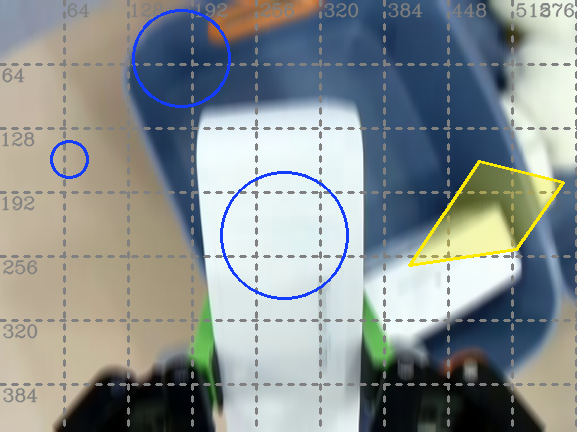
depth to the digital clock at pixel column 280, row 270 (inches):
4.4
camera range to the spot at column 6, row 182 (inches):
10.8
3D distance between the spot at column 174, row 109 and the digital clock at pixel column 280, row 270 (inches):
8.4
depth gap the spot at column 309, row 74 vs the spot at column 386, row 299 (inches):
2.9
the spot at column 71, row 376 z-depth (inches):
11.0
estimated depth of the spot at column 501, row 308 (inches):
11.1
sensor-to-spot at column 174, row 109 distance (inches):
11.2
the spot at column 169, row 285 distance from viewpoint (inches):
11.5
